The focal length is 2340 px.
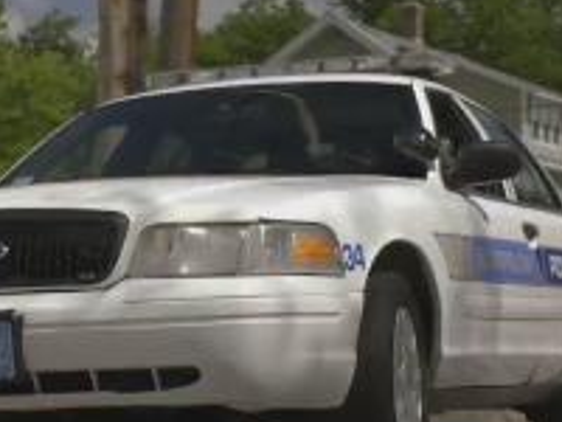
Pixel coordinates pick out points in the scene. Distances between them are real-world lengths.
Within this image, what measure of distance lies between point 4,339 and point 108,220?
523 mm

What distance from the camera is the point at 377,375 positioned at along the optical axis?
8008 millimetres

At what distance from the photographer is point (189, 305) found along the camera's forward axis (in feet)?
24.8

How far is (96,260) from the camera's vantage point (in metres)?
7.75

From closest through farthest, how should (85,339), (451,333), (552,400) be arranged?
(85,339) < (451,333) < (552,400)

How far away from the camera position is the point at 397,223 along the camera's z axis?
8.39m

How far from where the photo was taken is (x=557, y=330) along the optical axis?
34.4 ft

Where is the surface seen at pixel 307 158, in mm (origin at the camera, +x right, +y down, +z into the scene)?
(102, -201, 9072)

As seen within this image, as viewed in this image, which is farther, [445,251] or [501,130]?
[501,130]

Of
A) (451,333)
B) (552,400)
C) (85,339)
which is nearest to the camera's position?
(85,339)

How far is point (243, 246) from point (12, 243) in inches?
31.1

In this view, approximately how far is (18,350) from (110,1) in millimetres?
7040

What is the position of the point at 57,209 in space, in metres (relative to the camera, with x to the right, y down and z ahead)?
(-0.75, 0.00, 7.81)

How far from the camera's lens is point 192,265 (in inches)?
303

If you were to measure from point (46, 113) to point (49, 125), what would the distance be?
2.25ft

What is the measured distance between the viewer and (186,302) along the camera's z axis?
7.57 m

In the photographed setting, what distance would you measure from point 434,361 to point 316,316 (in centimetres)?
114

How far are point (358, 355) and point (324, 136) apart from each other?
1529 millimetres

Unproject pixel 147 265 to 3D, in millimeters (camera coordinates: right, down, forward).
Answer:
(-438, 181, 7705)

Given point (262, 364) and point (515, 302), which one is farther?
point (515, 302)

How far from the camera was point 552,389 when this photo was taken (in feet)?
35.0

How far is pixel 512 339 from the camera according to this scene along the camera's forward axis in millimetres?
9746

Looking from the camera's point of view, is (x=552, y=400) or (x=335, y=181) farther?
(x=552, y=400)
